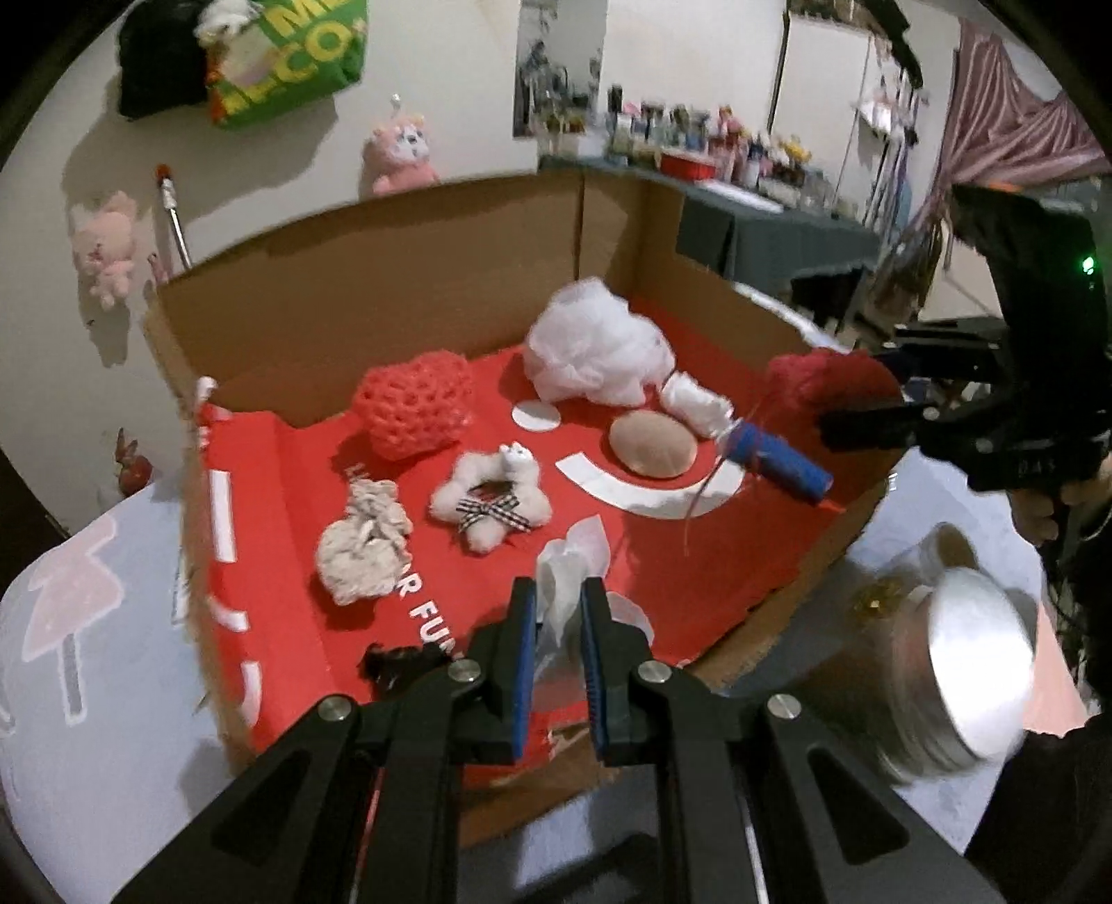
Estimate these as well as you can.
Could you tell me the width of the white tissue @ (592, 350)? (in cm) It's about 8.7 centimetres across.
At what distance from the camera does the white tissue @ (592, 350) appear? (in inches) The white tissue @ (592, 350) sits about 9.7 inches away.
